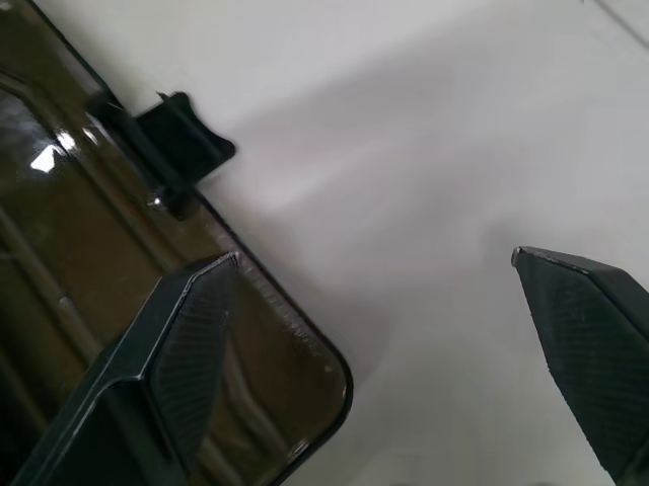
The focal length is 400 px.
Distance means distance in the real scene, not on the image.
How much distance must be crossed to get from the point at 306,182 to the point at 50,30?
0.11 metres

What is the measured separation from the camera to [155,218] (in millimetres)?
124

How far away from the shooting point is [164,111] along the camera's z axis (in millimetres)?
137

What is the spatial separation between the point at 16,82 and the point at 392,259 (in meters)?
0.14

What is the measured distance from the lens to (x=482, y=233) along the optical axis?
0.13 meters

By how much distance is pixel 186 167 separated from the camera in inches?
5.15

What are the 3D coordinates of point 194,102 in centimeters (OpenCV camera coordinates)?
(-4.4, -4.9, 13.9)

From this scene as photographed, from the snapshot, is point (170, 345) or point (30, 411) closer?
point (170, 345)

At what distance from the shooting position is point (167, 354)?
0.209ft

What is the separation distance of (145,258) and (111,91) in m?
0.06

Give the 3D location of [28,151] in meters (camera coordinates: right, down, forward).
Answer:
(-0.095, -0.030, 0.130)

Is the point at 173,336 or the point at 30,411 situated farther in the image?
the point at 30,411

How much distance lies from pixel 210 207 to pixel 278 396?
61 millimetres

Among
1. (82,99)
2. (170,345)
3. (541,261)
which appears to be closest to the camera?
(170,345)

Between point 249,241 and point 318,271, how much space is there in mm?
23

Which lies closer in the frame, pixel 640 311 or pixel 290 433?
pixel 640 311

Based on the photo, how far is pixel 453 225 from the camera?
0.13 meters

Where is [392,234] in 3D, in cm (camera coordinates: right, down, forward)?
(2.4, -0.3, 12.8)

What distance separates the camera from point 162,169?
0.13 m

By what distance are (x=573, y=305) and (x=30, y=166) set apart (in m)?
0.16

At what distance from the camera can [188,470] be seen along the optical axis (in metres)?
0.07

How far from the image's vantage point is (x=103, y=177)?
0.13 metres

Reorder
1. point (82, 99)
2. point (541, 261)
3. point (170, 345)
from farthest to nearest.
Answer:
point (82, 99)
point (541, 261)
point (170, 345)
